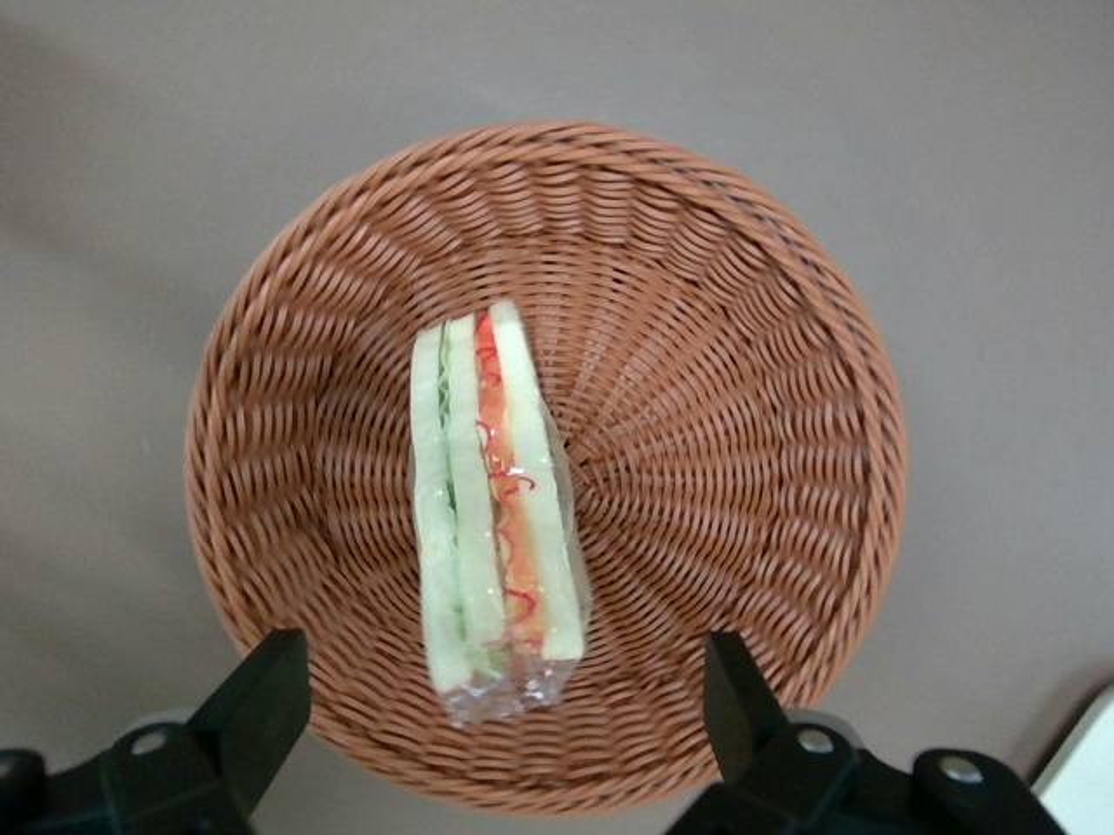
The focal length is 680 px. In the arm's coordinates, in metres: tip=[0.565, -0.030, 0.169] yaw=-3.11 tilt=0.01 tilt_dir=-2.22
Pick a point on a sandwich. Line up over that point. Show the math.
Sandwich: pixel (491, 505)
Spot straight below the gripper: (522, 561)
Error right in the picture ≈ -0.011 m
Error up in the picture ≈ 0.014 m
Picture right, in the arm's axes = (cos(yaw), sin(yaw)) = (cos(-3.11), sin(-3.11)) = (-1.000, -0.032)
Picture up, in the arm's axes = (-sin(yaw), cos(yaw)) = (0.032, -1.000)
Move = error right * picture right + error up * picture up = -0.011 * (-1.000, -0.032) + 0.014 * (0.032, -1.000) = (0.011, -0.014) m
Target = tip + move = (0.565, -0.030) + (0.011, -0.014) = (0.576, -0.044) m
Length of the move = sqrt(0.011^2 + (-0.014)^2) = 0.018 m
Lined up before the move (within 0.02 m)? 0.018 < 0.02, so yes
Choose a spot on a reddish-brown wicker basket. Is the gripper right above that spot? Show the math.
Reddish-brown wicker basket: pixel (731, 435)
Spot straight below the gripper: (522, 561)
Error right in the picture ≈ 0.093 m
Error up in the picture ≈ 0.024 m
Picture right, in the arm's axes = (cos(yaw), sin(yaw)) = (cos(-3.11), sin(-3.11)) = (-1.000, -0.032)
Picture up, in the arm's axes = (-sin(yaw), cos(yaw)) = (0.032, -1.000)
Move = error right * picture right + error up * picture up = 0.093 * (-1.000, -0.032) + 0.024 * (0.032, -1.000) = (-0.092, -0.027) m
Target = tip + move = (0.565, -0.030) + (-0.092, -0.027) = (0.473, -0.057) m
Length of the move = sqrt((-0.092)^2 + (-0.027)^2) = 0.096 m
Lined up (within 0.02 m)? 0.096 >= 0.02, so no
